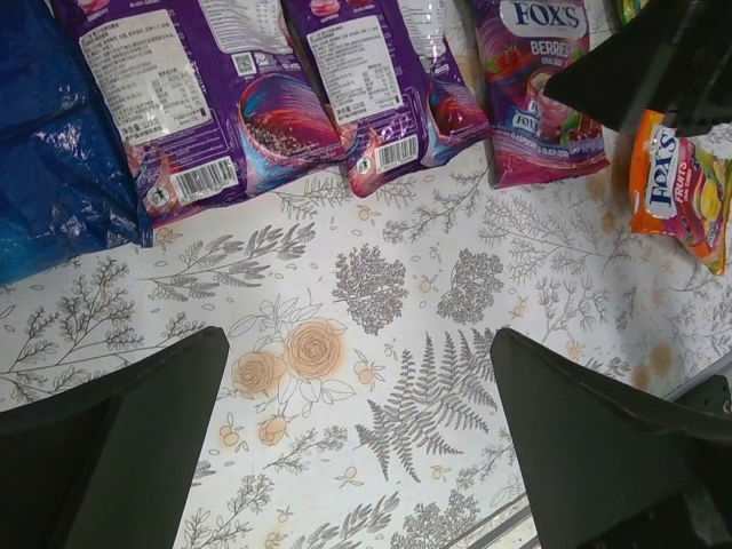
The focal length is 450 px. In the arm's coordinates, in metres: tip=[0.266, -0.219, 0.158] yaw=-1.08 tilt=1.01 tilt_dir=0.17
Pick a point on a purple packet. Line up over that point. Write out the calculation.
Purple packet: at (220, 117)
Where the gripper would land: (255, 322)
Error right in the picture ≈ -0.029 m
Error up in the picture ≈ 0.115 m
Picture right, in the arm's axes = (cos(yaw), sin(yaw)) = (cos(-1.08), sin(-1.08)) = (0.471, -0.882)
Picture up, in the arm's axes = (-sin(yaw), cos(yaw)) = (0.882, 0.471)
Move = error right × picture right + error up × picture up = -0.029 × (0.471, -0.882) + 0.115 × (0.882, 0.471) = (0.088, 0.080) m
Target = tip + move = (0.266, -0.219) + (0.088, 0.080) = (0.354, -0.139) m
Distance to move = √(0.088² + 0.080²) = 0.119 m
Lined up before the move (within 0.02 m)? 0.119 ≥ 0.02, so no
